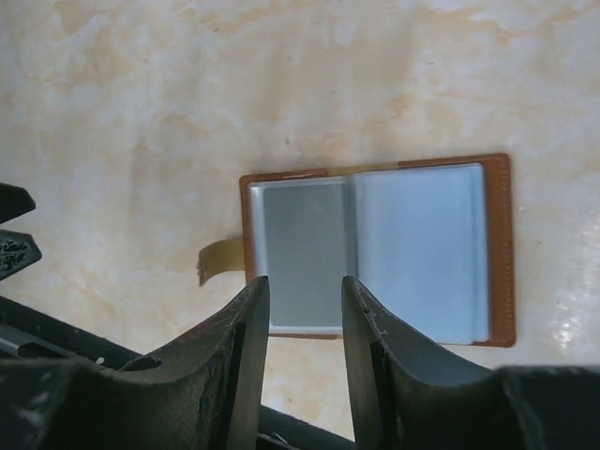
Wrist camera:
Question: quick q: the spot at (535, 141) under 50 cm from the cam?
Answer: yes

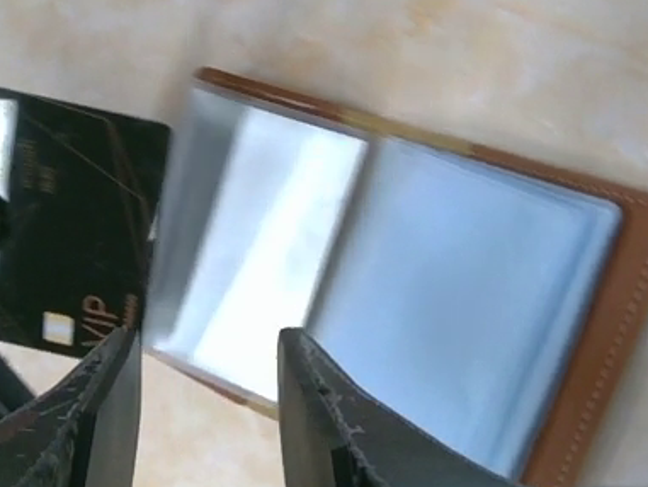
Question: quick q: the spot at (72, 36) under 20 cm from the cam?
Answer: no

